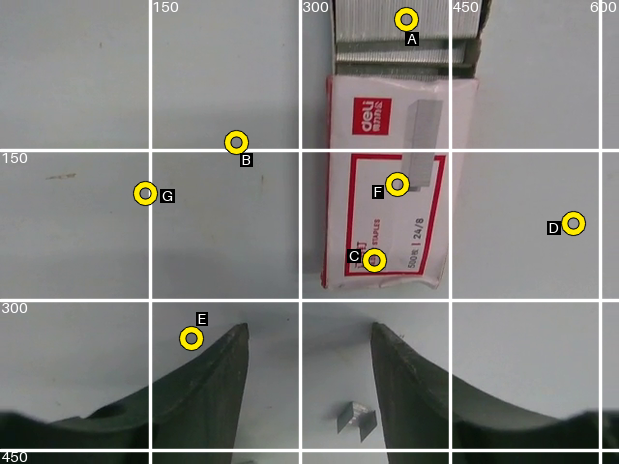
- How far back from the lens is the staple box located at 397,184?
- 97 millimeters
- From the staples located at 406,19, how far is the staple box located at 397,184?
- 39 millimeters
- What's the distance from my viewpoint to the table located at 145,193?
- 112 millimeters
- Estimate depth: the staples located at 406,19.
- 85 millimeters
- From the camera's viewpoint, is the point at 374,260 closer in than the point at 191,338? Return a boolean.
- true
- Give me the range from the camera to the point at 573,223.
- 115 millimeters
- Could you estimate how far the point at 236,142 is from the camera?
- 104 millimeters
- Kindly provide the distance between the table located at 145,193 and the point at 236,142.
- 34 millimeters
